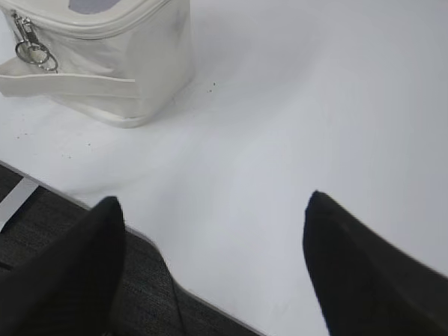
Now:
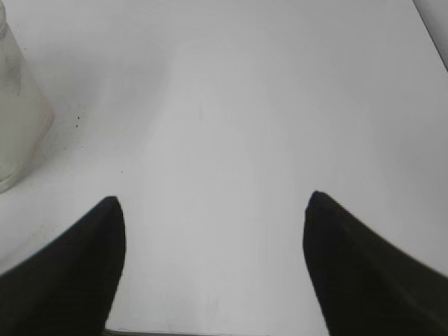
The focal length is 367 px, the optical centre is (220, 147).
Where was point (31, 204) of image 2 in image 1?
[151, 147]
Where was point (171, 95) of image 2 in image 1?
[306, 90]
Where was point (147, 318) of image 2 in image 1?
[215, 291]
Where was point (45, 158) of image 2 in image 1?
[175, 110]
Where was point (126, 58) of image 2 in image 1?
[276, 41]
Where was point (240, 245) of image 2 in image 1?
hidden
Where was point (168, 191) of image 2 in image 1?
[273, 182]
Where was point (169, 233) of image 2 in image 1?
[260, 222]
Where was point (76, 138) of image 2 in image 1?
[206, 102]
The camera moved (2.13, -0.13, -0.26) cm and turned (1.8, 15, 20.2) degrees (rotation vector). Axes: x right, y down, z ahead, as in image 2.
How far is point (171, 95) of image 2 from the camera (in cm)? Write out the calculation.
Same point in image 1: (306, 90)
Lens distortion: small
Corrected for the turn = (306, 90) rotated by (-1.8, -15, -20.2) degrees = (188, 94)
Parallax in x = 188 - 171 = 17 px
Pixels from centre = 188 - 220 = -32 px
Depth = (focal length × move right - pixels from centre × move ahead) / parallax = (367 × 2.13 - (-32) × (-0.26)) / 17 = (781.71 - 8.32) / 17 = 773.39 / 17 = 45.5 cm
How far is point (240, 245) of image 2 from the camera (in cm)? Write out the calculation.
Same point in image 1: hidden, so can't triangulate
Depth by eye ≈ 35.0 cm
